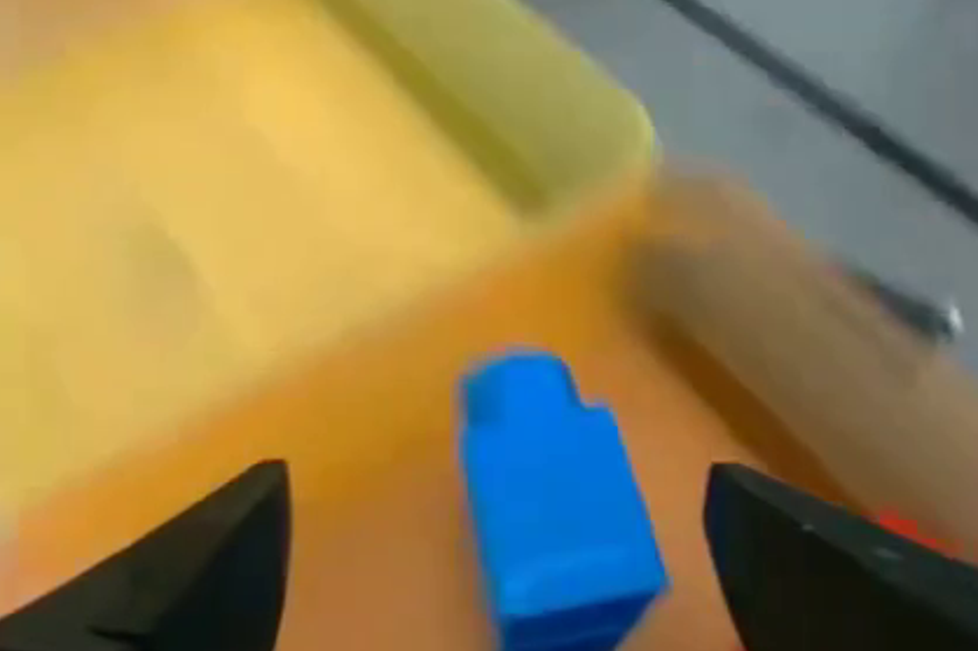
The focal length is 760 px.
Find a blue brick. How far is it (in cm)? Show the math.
Pixel: (555, 509)
Edge pixels: (471, 523), (639, 492)
Apparent span = sqrt((639 - 471)^2 + (523 - 492)^2) = 171 px
Real span: about 3.1 cm
Depth = focal length * real span / apparent span = 760 * 3.1 / 171 = 13.8 cm
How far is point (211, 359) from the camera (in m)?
0.237
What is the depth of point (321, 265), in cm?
25.2
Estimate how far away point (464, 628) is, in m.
0.196
